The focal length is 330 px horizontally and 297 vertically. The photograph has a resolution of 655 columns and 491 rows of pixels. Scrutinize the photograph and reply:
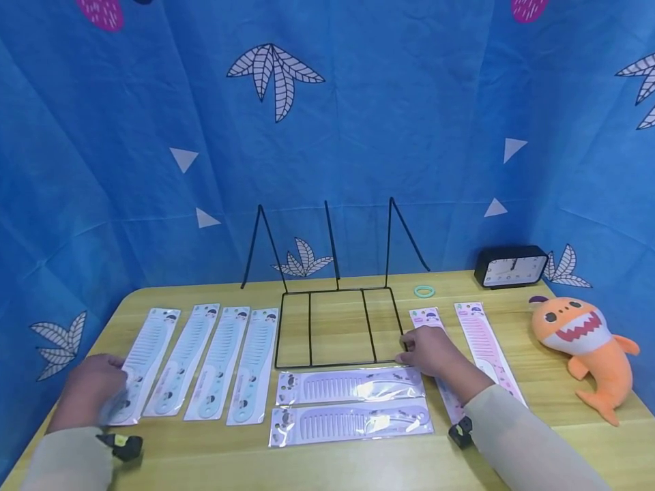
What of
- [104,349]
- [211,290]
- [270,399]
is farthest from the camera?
[211,290]

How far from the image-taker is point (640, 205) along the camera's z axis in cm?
54.5

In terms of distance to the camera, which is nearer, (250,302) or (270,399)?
(270,399)

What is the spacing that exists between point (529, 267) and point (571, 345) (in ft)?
0.74

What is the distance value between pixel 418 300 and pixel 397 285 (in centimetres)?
7.0

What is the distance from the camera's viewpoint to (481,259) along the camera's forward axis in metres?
0.76

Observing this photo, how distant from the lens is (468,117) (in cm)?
57.7

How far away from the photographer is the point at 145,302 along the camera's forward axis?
0.79 meters

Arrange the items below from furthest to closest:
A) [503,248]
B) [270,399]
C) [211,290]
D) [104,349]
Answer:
[211,290]
[503,248]
[104,349]
[270,399]

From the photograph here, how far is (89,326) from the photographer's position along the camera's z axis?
0.73 meters

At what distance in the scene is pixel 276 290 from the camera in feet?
2.63

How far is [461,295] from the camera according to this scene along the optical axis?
2.456 ft

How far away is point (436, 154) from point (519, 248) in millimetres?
336

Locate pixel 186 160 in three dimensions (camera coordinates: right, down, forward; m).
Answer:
(-0.264, -0.178, 0.642)

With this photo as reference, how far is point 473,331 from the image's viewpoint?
668mm

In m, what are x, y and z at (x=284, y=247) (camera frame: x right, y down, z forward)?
(-0.098, 0.004, 0.769)

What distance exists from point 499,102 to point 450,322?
48.0 cm

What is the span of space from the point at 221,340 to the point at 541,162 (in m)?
0.76

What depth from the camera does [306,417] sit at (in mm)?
551

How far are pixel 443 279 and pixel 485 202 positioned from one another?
22.9 centimetres

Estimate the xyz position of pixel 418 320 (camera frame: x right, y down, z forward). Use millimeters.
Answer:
(196, 179, 702)

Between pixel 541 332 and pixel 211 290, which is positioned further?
pixel 211 290

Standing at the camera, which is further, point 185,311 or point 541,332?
point 185,311
